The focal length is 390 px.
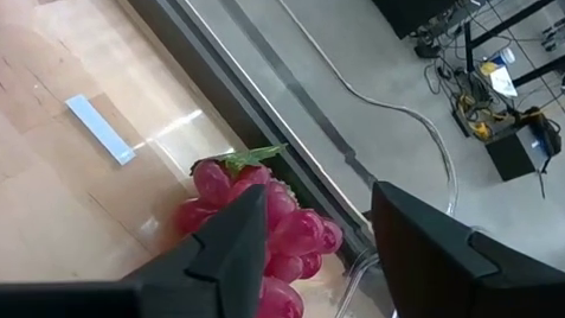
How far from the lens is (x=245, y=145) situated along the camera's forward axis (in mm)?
244

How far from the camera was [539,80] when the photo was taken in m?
3.334

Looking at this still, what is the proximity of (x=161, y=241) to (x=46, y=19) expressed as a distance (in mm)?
128

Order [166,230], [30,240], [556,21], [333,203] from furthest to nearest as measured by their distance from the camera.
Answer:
[556,21], [333,203], [166,230], [30,240]

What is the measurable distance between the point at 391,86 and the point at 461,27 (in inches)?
49.24

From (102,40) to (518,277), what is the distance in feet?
0.717

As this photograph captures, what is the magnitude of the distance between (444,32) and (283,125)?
263.3 centimetres

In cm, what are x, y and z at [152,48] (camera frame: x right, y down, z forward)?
(-7.8, -6.6, 22.8)

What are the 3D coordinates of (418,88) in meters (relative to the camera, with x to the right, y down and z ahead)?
(0.847, -0.440, 2.357)

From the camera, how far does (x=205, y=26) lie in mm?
240

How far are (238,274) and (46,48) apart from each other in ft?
0.584

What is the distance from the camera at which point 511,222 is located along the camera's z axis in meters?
2.469

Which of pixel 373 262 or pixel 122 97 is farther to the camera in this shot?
pixel 373 262

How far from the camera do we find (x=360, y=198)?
1.652m

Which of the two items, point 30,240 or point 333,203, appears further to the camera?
point 333,203

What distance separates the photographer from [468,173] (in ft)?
7.722

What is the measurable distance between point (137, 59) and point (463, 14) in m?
2.596

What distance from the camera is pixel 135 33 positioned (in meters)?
0.224

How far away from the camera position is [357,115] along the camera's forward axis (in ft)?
6.098

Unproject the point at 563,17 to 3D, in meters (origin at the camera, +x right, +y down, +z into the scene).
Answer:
(3.662, -1.843, 4.800)

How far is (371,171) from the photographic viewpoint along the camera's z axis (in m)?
1.769

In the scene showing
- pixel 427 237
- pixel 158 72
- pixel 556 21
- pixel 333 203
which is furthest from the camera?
pixel 556 21

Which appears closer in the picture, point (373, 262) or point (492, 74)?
point (373, 262)
